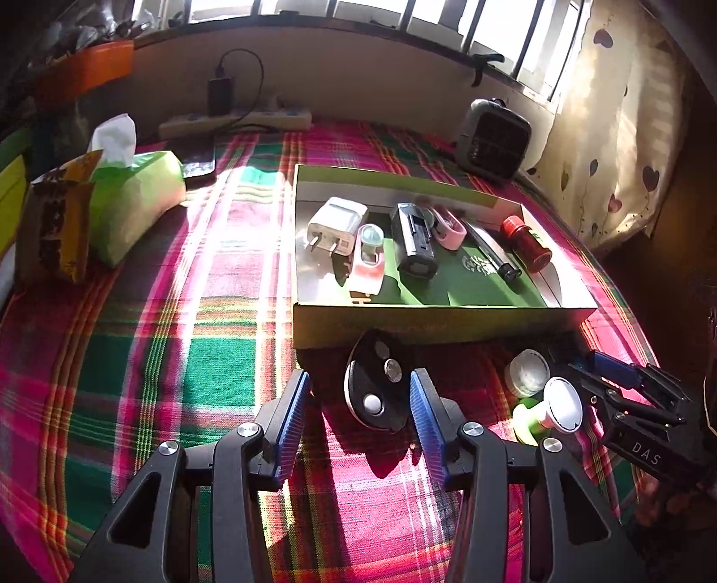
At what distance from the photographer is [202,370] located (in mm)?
118

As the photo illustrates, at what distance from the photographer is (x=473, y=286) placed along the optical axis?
0.19 metres

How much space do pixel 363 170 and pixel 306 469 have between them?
213mm

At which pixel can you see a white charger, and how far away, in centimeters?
[336,224], 17.4 centimeters

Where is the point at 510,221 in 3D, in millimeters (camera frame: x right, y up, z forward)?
(153, 84, 236)

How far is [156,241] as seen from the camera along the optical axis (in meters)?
0.16

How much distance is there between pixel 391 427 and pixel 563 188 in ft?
2.28

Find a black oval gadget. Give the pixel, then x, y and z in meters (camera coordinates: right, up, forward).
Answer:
(374, 395), at (0.007, -0.037, 0.111)

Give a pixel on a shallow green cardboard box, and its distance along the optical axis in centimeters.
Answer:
(426, 321), 13.2 centimeters

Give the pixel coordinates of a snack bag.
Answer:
(58, 224)

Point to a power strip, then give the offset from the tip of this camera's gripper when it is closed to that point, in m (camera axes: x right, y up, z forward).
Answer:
(238, 119), offset (-0.179, 0.314, 0.188)

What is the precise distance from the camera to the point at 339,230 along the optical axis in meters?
0.17

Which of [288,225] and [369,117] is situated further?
[369,117]

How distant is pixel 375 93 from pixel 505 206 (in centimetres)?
36.6

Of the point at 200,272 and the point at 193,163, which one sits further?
the point at 193,163

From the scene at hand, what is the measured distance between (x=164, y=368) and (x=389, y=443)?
11.7cm

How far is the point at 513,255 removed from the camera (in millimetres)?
240

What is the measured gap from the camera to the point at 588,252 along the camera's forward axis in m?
0.34

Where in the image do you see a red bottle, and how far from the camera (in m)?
[527, 242], 0.219 m

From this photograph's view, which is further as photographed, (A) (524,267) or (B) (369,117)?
(B) (369,117)

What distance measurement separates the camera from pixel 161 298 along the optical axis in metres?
0.14

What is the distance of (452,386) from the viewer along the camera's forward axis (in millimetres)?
141

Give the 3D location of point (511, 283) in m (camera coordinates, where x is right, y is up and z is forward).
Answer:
(0.132, 0.018, 0.210)
